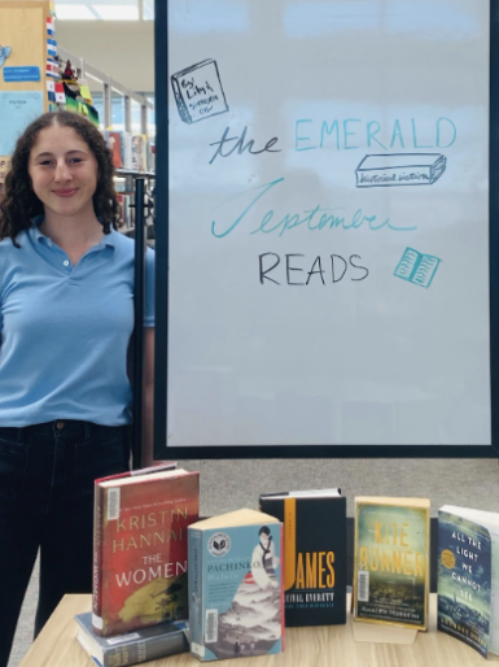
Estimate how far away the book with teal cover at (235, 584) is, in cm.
107.0
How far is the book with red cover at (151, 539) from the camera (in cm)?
107.9
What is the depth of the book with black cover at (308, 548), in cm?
116.7
